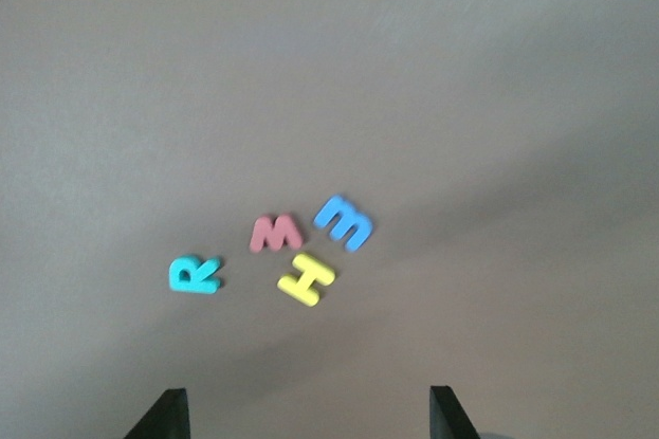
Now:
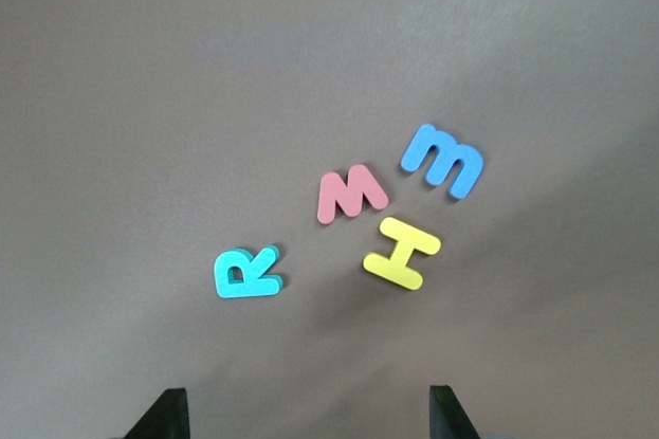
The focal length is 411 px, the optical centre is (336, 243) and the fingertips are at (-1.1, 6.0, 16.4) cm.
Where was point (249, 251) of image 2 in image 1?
[197, 259]
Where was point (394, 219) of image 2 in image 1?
[304, 255]
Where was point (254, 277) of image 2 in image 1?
[198, 280]
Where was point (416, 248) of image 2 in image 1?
[316, 278]
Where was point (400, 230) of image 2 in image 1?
[307, 263]
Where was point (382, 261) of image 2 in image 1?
[291, 283]
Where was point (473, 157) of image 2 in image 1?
[365, 224]
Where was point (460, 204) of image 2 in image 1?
[351, 255]
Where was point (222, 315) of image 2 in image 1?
[170, 303]
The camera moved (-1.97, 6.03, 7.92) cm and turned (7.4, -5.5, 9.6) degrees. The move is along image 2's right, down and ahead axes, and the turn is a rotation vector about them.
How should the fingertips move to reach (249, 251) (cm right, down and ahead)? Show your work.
In image 1: (197, 259)
Lens distortion: small
With the camera's turn undone = (197, 259) rotated by (-7.4, 5.5, -9.6) degrees = (247, 331)
Disparity in y = 331 - 251 = 80 px
Pixels from centre = 331 - 243 = 88 px
Depth = (focal length * move down - pixels from centre * move ahead) / disparity = (411 * 6.03 - 88 * 7.92) / 80 = (2478.33 - 696.96) / 80 = 1781.37 / 80 = 22.3 cm
Right of the camera = (x - centre x) * depth / focal length = (249 - 336) * 22.3 / 411 = -4.7 cm
Down from the camera = (y - centre y) * depth / focal length = (251 - 243) * 22.3 / 411 = 0.4 cm
Offset = (right, down, depth) - fingertips = (-4.7, 0.4, 22.3) - (-1.1, 6.0, 16.4) = (-3.6, -5.6, 5.9) cm
If I closed now, would that point be between the fingertips? no
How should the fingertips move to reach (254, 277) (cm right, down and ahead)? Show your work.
In image 1: (198, 280)
Lens distortion: small
With the camera's turn undone = (198, 280) rotated by (-7.4, 5.5, -9.6) degrees = (250, 352)
Disparity in y = 352 - 277 = 75 px
Pixels from centre = 352 - 243 = 109 px
Depth = (focal length * move down - pixels from centre * move ahead) / disparity = (411 * 6.03 - 109 * 7.92) / 75 = (2478.33 - 863.28) / 75 = 1615.05 / 75 = 21.5 cm
Right of the camera = (x - centre x) * depth / focal length = (254 - 336) * 21.5 / 411 = -4.3 cm
Down from the camera = (y - centre y) * depth / focal length = (277 - 243) * 21.5 / 411 = 1.8 cm
Offset = (right, down, depth) - fingertips = (-4.3, 1.8, 21.5) - (-1.1, 6.0, 16.4) = (-3.2, -4.2, 5.1) cm
If I closed now, would that point be between the fingertips? no
